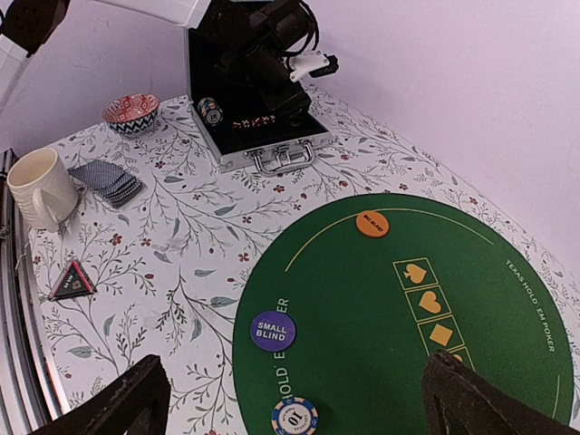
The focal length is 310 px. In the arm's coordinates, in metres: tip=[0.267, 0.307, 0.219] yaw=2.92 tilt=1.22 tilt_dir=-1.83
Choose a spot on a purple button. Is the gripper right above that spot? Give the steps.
Purple button: pixel (273, 326)
Where the gripper would land: (274, 424)
Offset right in the picture ≈ -0.003 m
Offset up in the picture ≈ 0.107 m
Picture right, in the arm's axes = (cos(yaw), sin(yaw)) = (cos(2.92), sin(2.92)) = (-0.976, 0.220)
Picture up, in the arm's axes = (-sin(yaw), cos(yaw)) = (-0.220, -0.976)
Move = offset right × picture right + offset up × picture up = -0.003 × (-0.976, 0.220) + 0.107 × (-0.220, -0.976) = (-0.021, -0.105) m
Target = tip + move = (0.267, 0.307) + (-0.021, -0.105) = (0.246, 0.202) m
Distance to move = √((-0.021)² + (-0.105)²) = 0.107 m
Lined up (within 0.02 m)? 0.107 ≥ 0.02, so no
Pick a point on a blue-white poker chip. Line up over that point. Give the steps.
Blue-white poker chip: pixel (294, 416)
Where the gripper would land: (274, 424)
Offset right in the picture ≈ 0.017 m
Offset up in the picture ≈ 0.008 m
Picture right, in the arm's axes = (cos(yaw), sin(yaw)) = (cos(2.92), sin(2.92)) = (-0.976, 0.220)
Picture up, in the arm's axes = (-sin(yaw), cos(yaw)) = (-0.220, -0.976)
Move = offset right × picture right + offset up × picture up = 0.017 × (-0.976, 0.220) + 0.008 × (-0.220, -0.976) = (-0.018, -0.004) m
Target = tip + move = (0.267, 0.307) + (-0.018, -0.004) = (0.249, 0.303) m
Distance to move = √((-0.018)² + (-0.004)²) = 0.018 m
Lined up before moving (within 0.02 m)? 0.018 < 0.02, so yes
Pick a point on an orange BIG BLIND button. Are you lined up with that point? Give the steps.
Orange BIG BLIND button: pixel (372, 222)
Where the gripper would land: (274, 424)
Offset right in the picture ≈ 0.133 m
Offset up in the picture ≈ 0.266 m
Picture right, in the arm's axes = (cos(yaw), sin(yaw)) = (cos(2.92), sin(2.92)) = (-0.976, 0.220)
Picture up, in the arm's axes = (-sin(yaw), cos(yaw)) = (-0.220, -0.976)
Move = offset right × picture right + offset up × picture up = 0.133 × (-0.976, 0.220) + 0.266 × (-0.220, -0.976) = (-0.188, -0.230) m
Target = tip + move = (0.267, 0.307) + (-0.188, -0.230) = (0.079, 0.077) m
Distance to move = √((-0.188)² + (-0.230)²) = 0.297 m
Lined up (within 0.02 m)? 0.297 ≥ 0.02, so no
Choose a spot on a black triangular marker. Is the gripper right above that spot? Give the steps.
Black triangular marker: pixel (75, 285)
Where the gripper would land: (274, 424)
Offset right in the picture ≈ -0.250 m
Offset up in the picture ≈ 0.130 m
Picture right, in the arm's axes = (cos(yaw), sin(yaw)) = (cos(2.92), sin(2.92)) = (-0.976, 0.220)
Picture up, in the arm's axes = (-sin(yaw), cos(yaw)) = (-0.220, -0.976)
Move = offset right × picture right + offset up × picture up = -0.250 × (-0.976, 0.220) + 0.130 × (-0.220, -0.976) = (0.215, -0.182) m
Target = tip + move = (0.267, 0.307) + (0.215, -0.182) = (0.482, 0.125) m
Distance to move = √(0.215² + (-0.182)²) = 0.282 m
Lined up (within 0.02 m)? 0.282 ≥ 0.02, so no
